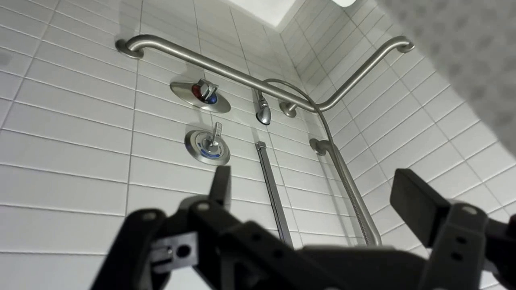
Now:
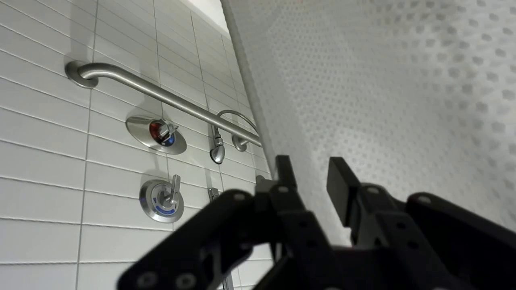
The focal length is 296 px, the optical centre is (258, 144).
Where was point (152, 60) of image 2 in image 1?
[193, 41]
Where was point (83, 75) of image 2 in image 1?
[130, 48]
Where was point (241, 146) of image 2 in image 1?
[290, 111]
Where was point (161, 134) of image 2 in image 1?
[203, 94]
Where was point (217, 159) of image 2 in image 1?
[263, 120]
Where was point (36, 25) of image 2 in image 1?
[91, 15]
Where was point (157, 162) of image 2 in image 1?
[201, 117]
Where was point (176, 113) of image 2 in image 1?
[218, 81]
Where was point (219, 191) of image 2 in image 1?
[267, 144]
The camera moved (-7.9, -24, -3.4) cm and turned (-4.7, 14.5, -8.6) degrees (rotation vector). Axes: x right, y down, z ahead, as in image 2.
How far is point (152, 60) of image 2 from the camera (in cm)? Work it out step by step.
Match in image 1: (193, 41)
Lens distortion: small
Corrected for the turn = (193, 41) rotated by (4.7, -14.5, 8.6) degrees = (125, -14)
Shift in y = -14 − 60 = -74 px
Pixels from centre = -14 − 144 = -158 px
Depth = (focal length × move down − pixels from centre × move ahead) / shift = (296 × (-24) − (-158) × (-3.4)) / (-74) = (-7104 − 537.2) / (-74) = -7641.2 / (-74) = 103.3 cm
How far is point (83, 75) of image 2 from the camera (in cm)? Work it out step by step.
Match in image 1: (130, 48)
Lens distortion: small
Corrected for the turn = (130, 48) rotated by (4.7, -14.5, 8.6) degrees = (43, -26)
Shift in y = -26 − 75 = -101 px
Pixels from centre = -26 − 144 = -170 px
Depth = (focal length × move down − pixels from centre × move ahead) / shift = (296 × (-24) − (-170) × (-3.4)) / (-101) = (-7104 − 578) / (-101) = -7682 / (-101) = 76.1 cm
